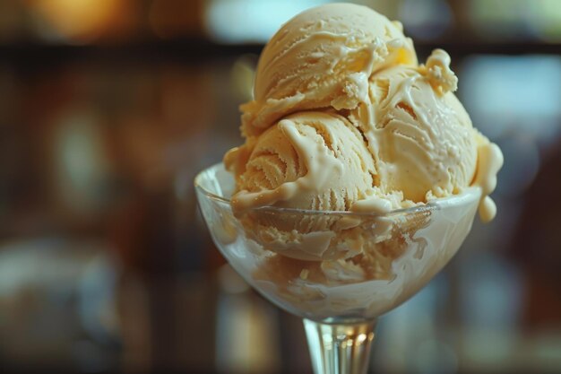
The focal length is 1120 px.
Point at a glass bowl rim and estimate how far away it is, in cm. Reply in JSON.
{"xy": [342, 213], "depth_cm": 38.4}
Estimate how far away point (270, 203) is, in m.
0.392
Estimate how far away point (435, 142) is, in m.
0.427
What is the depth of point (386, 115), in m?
0.430
